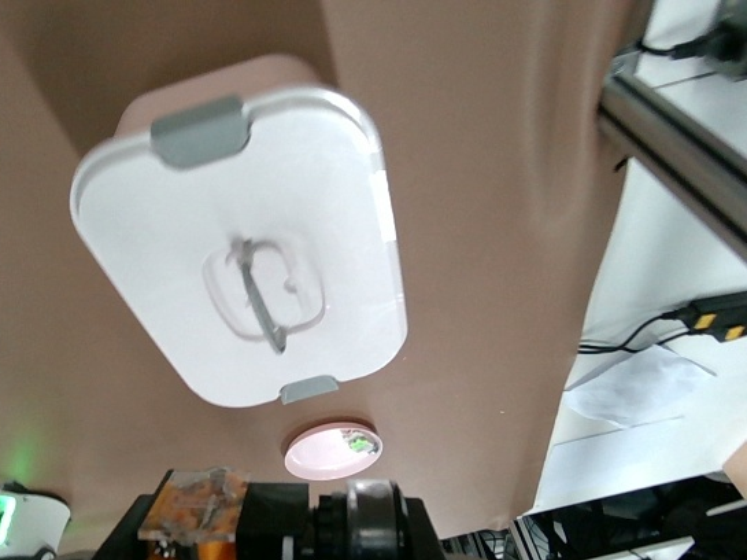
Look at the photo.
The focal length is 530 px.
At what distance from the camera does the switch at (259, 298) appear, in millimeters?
478 millimeters
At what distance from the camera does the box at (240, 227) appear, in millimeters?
421 millimeters
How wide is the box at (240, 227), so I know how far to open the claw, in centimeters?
24 centimeters
